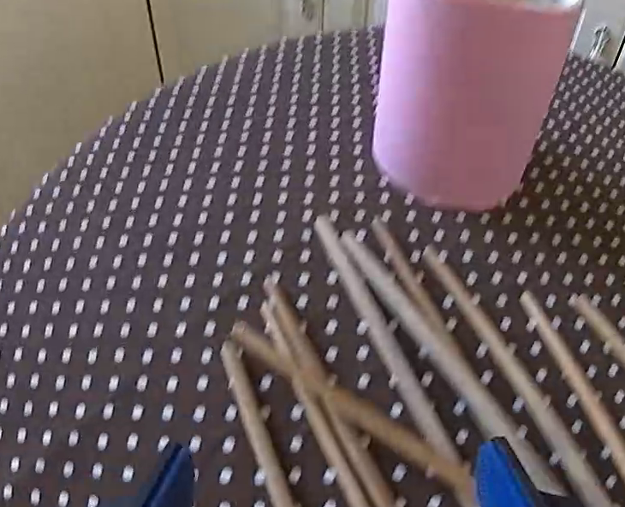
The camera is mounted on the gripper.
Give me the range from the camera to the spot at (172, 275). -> Depth: 8.7 in.
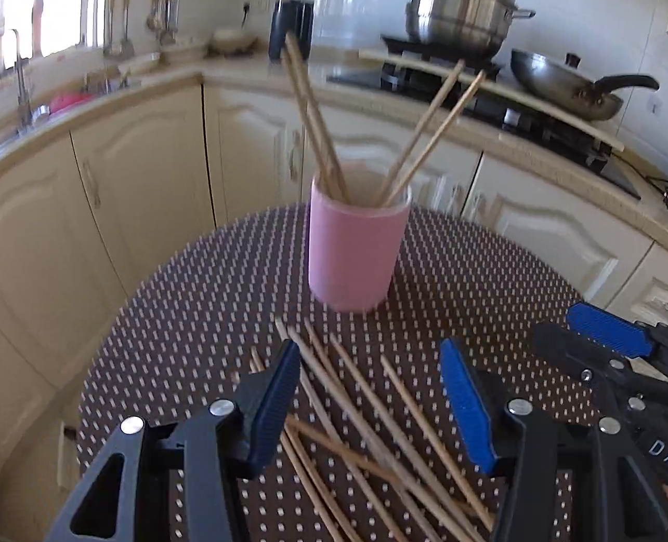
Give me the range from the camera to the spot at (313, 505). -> Depth: 6.7 in.
